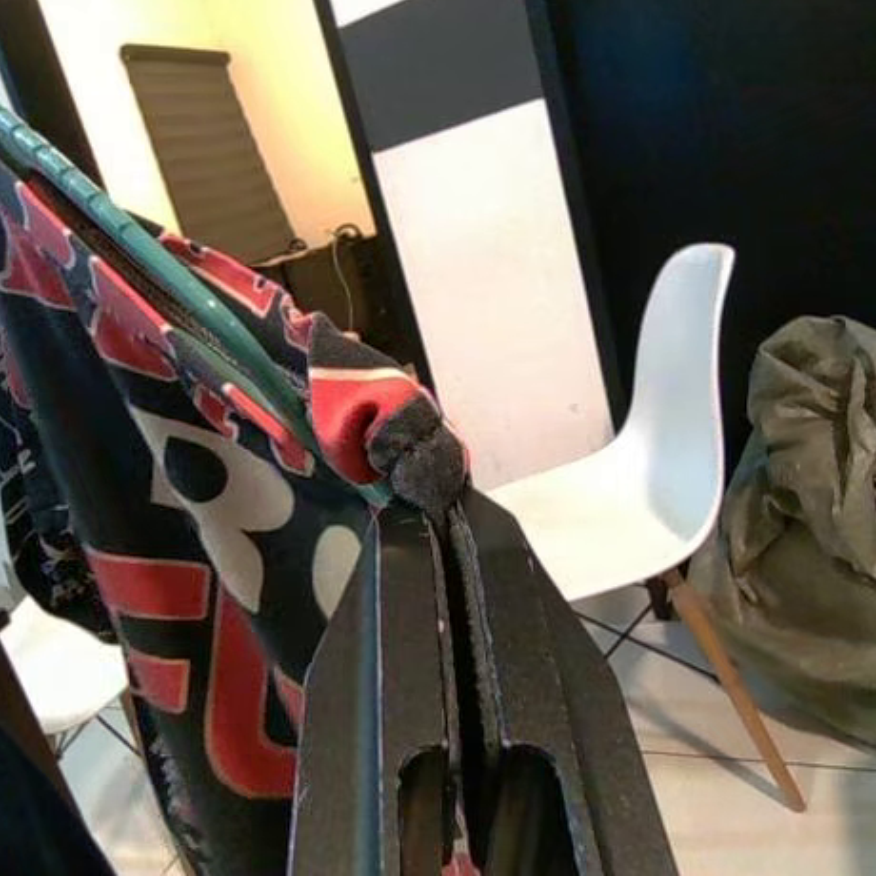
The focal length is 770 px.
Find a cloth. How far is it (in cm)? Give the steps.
Pixel: (836, 572)
Edges: (836, 318), (836, 728)
Size in the image = 728 - 318 = 410 px
Physical size ~ 56.7 cm
Depth = focal length * physical size / size in the image = 770 * 56.7 / 410 = 106.5 cm
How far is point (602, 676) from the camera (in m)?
0.08
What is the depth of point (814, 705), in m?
1.03
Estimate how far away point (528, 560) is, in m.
0.09
